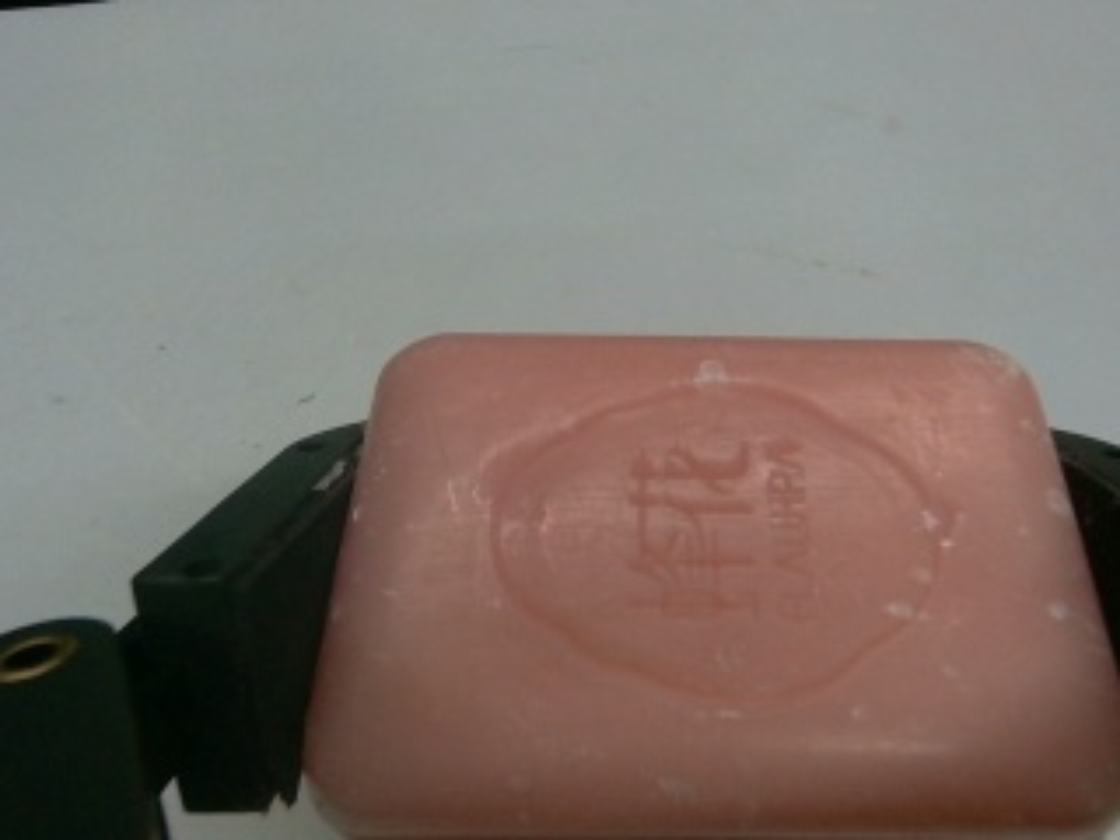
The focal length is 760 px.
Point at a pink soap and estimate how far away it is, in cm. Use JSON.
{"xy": [719, 617], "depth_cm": 6.8}
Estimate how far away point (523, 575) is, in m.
0.070
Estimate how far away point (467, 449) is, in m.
0.076
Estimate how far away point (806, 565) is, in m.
0.071
